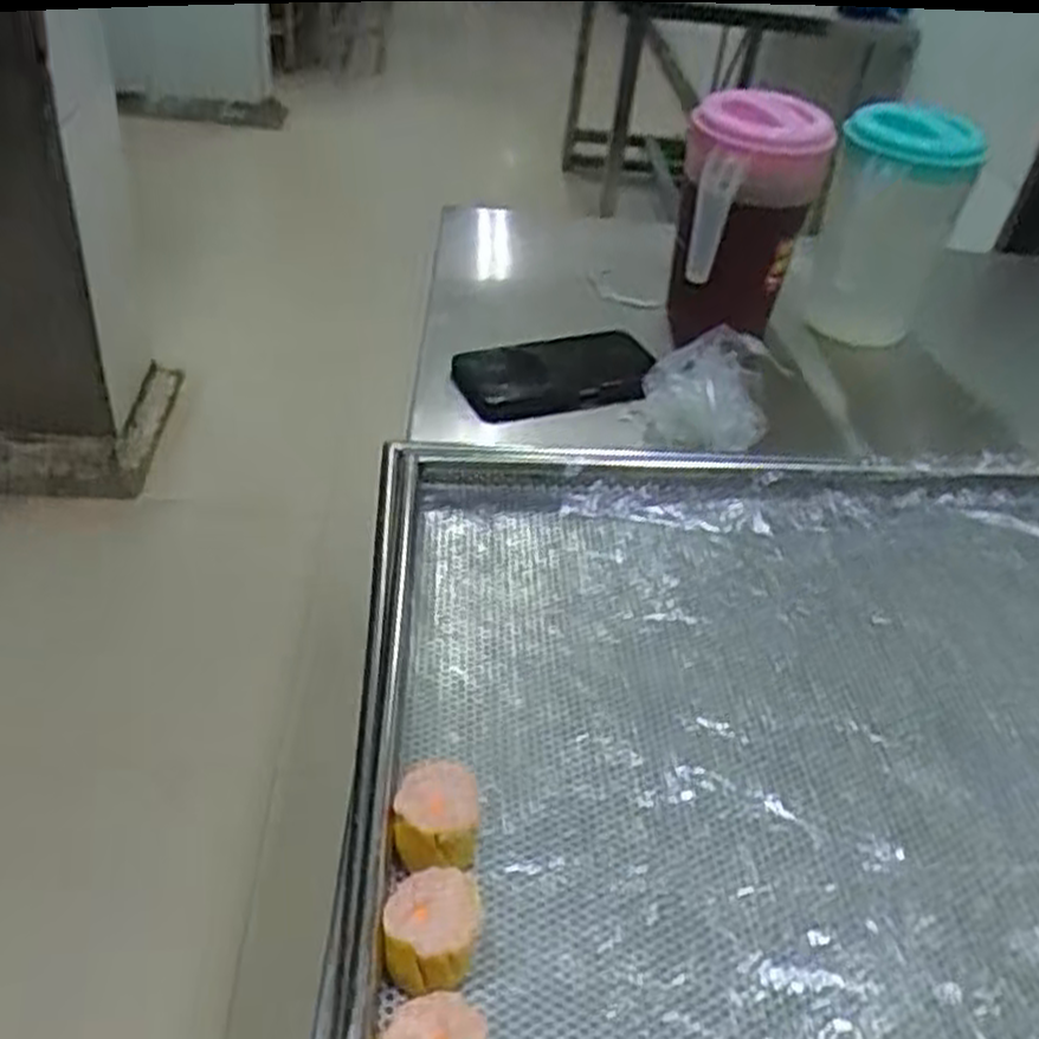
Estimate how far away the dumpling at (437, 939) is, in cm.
36.5
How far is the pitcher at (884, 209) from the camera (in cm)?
82.7
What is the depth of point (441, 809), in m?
0.386
